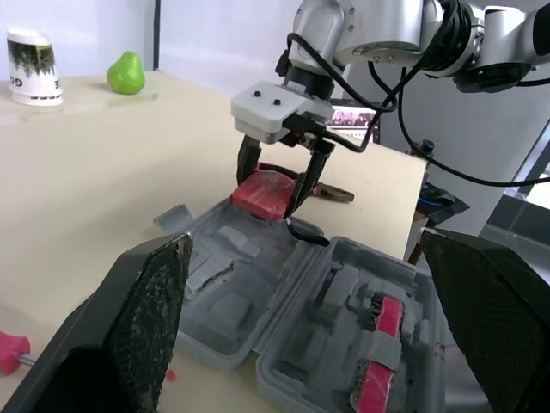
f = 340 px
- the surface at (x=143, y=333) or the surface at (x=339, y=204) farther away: The surface at (x=339, y=204)
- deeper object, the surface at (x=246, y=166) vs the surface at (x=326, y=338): The surface at (x=246, y=166)
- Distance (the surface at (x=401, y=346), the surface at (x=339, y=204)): 23.3 cm
